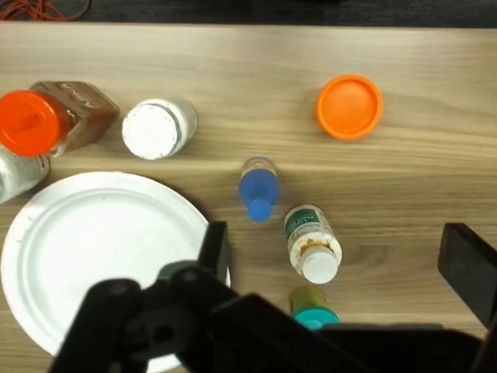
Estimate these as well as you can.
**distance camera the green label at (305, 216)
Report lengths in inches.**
The green label at (305, 216) sits 13.9 in from the camera.

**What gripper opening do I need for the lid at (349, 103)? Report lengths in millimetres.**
A gripper closing on the lid at (349, 103) needs an opening of about 51 mm.

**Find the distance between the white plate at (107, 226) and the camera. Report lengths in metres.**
The white plate at (107, 226) sits 0.390 m from the camera.

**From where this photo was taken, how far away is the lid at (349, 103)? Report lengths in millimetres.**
From the viewpoint of this photo, the lid at (349, 103) is 315 mm away.

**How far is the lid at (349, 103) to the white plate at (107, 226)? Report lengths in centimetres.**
The direct distance between the lid at (349, 103) and the white plate at (107, 226) works out to 25.4 cm.

